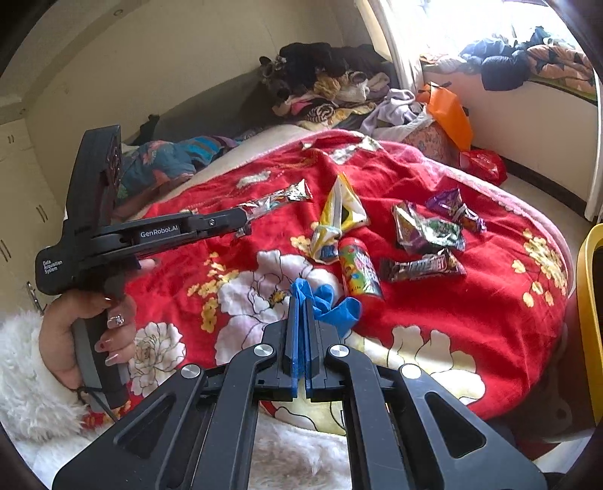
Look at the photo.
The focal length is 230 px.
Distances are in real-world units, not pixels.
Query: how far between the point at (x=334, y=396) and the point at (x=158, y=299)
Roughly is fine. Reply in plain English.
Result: The distance is about 34 cm.
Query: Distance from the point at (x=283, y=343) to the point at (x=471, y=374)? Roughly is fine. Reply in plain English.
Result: Roughly 14 cm.
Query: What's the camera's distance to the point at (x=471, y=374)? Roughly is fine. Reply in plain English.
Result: About 11 cm.
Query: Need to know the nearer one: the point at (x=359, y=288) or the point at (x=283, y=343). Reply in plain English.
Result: It's the point at (x=283, y=343).
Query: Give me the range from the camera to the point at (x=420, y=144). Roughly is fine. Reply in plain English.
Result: Roughly 111 cm from the viewpoint.
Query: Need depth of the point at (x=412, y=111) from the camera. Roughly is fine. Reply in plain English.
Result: Looks like 111 cm.
